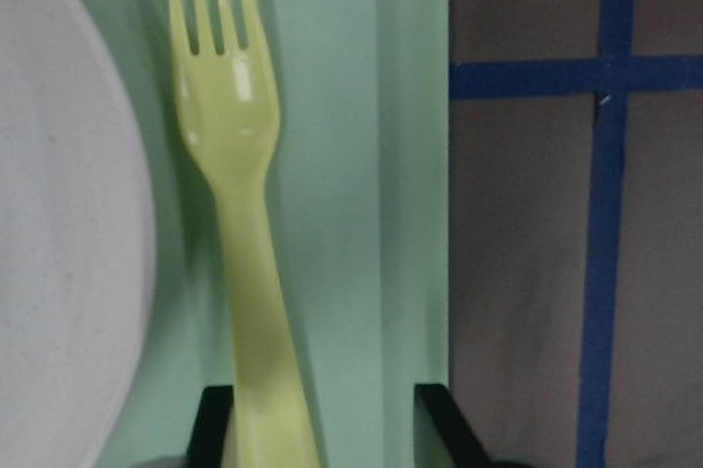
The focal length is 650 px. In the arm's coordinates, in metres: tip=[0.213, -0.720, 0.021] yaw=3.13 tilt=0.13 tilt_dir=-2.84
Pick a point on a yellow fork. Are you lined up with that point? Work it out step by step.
Yellow fork: at (227, 99)
Spot straight below the gripper: (311, 394)
Gap right in the image ~ -0.021 m
Gap up in the image ~ 0.081 m
Image right, in the arm's axes = (cos(yaw), sin(yaw)) = (cos(3.13), sin(3.13)) = (-1.000, 0.012)
Image up, in the arm's axes = (-sin(yaw), cos(yaw)) = (-0.012, -1.000)
Move = gap right * image right + gap up * image up = -0.021 * (-1.000, 0.012) + 0.081 * (-0.012, -1.000) = (0.020, -0.081) m
New position = tip + move = (0.213, -0.720) + (0.020, -0.081) = (0.233, -0.801) m
Distance to move = sqrt(0.020**2 + (-0.081)**2) = 0.083 m
Lined up (within 0.02 m)? 0.083 >= 0.02, so no
